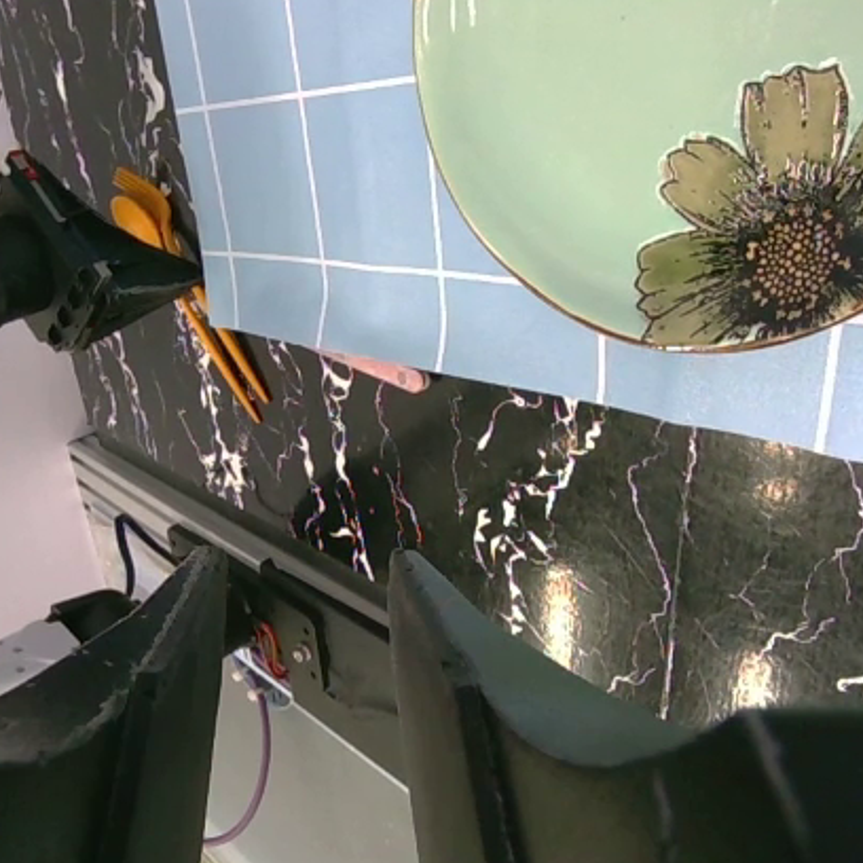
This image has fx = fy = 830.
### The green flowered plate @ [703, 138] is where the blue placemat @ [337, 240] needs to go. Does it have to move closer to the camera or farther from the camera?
Closer

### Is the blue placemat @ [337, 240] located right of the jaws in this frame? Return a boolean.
True

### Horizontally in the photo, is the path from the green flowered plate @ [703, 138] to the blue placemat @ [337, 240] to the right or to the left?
Left

